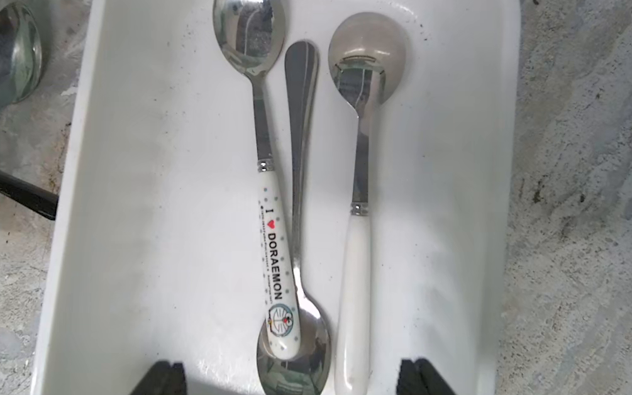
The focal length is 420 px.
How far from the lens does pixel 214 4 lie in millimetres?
208

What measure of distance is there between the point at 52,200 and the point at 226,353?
120 mm

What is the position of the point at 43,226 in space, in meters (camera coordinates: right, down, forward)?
(-0.150, 0.014, 0.223)

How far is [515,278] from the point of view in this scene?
215 mm

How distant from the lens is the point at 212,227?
217 millimetres

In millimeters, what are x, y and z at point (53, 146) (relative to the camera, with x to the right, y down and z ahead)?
(-145, -26, 221)

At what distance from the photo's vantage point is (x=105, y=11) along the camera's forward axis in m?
0.16

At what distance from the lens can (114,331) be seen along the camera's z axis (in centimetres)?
20.3

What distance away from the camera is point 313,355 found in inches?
8.42

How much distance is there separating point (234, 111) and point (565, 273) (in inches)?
6.86

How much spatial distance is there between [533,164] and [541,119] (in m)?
0.02

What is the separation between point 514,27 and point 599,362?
0.15 m

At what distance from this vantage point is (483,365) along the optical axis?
0.15 metres

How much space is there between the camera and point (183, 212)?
0.22 meters

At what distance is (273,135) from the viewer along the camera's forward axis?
0.707 ft

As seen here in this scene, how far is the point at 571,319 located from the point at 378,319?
8.7cm

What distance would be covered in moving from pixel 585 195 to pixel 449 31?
0.10m

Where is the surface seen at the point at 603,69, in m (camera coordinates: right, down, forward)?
(0.138, -0.059, 0.212)
